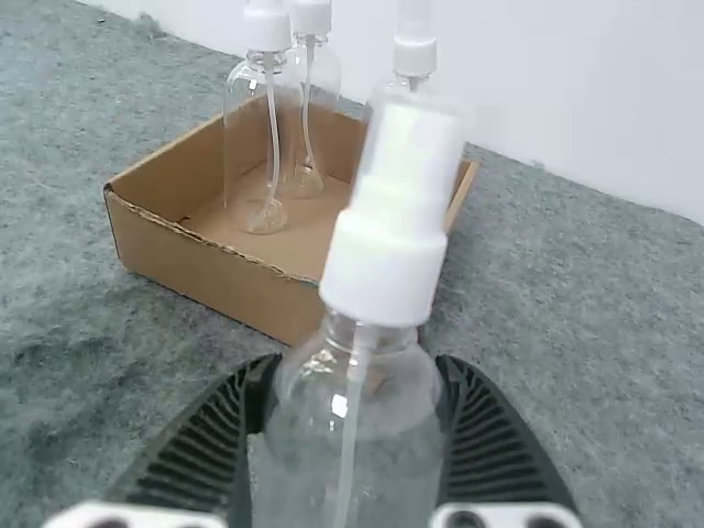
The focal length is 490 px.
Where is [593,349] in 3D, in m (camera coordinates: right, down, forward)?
(0.146, 0.053, 0.313)

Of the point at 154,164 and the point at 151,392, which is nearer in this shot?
the point at 151,392

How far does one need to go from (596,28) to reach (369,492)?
45.3cm

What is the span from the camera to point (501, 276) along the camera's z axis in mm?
349

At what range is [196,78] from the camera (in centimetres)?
50.5

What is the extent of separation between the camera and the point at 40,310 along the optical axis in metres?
0.26

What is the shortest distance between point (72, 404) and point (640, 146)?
0.49 m

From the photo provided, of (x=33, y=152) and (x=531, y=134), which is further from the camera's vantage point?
(x=531, y=134)

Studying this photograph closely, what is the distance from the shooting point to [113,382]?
23.8 centimetres

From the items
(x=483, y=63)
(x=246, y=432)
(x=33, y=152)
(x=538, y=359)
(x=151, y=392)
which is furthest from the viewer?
(x=483, y=63)

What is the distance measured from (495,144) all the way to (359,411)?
0.47 meters

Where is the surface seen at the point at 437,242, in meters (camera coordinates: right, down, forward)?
(0.015, -0.004, 0.098)

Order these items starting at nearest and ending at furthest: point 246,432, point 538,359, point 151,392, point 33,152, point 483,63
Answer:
point 246,432 → point 151,392 → point 538,359 → point 33,152 → point 483,63

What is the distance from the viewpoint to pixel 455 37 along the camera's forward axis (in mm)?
473

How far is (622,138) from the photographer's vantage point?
0.47 meters

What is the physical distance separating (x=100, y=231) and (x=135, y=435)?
15.1 centimetres

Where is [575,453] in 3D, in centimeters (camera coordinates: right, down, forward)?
(11.2, 9.9, 26.0)

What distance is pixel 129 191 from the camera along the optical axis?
28.7cm

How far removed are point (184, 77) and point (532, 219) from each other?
365 millimetres

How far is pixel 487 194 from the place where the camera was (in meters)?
0.42

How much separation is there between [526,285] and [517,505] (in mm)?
284

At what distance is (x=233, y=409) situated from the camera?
0.337 feet

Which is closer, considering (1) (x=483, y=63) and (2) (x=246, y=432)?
(2) (x=246, y=432)
